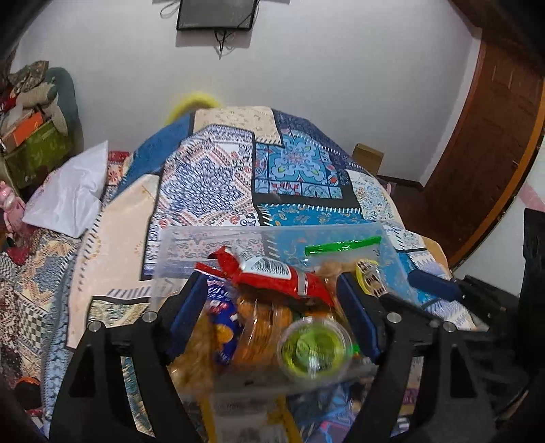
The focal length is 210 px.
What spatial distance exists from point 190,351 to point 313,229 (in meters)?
0.173

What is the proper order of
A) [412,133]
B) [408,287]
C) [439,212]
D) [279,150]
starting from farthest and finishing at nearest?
[439,212] → [412,133] → [279,150] → [408,287]

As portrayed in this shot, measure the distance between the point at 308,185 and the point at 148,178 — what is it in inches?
12.14

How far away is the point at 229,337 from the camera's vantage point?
0.502 feet

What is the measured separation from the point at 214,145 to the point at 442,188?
211.5cm

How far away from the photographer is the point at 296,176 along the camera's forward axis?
1.389 ft

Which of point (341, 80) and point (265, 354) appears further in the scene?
point (341, 80)

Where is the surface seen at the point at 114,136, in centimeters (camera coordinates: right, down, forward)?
(-107.5, -56.6, 102.9)

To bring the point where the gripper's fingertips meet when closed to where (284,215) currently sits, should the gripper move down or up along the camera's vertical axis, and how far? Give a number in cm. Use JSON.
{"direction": "up", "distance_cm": 4.2}

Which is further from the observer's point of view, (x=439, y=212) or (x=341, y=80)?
(x=439, y=212)

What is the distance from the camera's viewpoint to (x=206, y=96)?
1.040 metres

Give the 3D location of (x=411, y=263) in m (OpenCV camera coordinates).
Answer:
(0.248, 0.078, 0.310)

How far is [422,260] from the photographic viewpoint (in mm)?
323

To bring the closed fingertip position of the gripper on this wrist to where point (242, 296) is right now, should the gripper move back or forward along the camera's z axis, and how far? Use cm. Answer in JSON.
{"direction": "forward", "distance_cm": 2.7}

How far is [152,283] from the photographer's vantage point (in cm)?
21.9

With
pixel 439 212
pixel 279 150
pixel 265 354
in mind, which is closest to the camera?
pixel 265 354

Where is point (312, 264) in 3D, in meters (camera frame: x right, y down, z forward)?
(0.036, 0.041, 0.187)

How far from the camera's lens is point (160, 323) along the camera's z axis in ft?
0.230

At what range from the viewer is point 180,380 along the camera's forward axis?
3.99 inches

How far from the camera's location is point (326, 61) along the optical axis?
3.175ft

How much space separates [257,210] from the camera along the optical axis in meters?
0.333

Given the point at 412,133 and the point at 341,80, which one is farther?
the point at 412,133

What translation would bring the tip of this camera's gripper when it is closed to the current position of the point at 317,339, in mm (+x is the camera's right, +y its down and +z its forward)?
(35, 58, 11)

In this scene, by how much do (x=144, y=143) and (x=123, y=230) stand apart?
0.334 m

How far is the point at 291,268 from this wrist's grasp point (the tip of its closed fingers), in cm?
4.0

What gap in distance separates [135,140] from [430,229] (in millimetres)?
2449

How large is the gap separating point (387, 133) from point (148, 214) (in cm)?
171.2
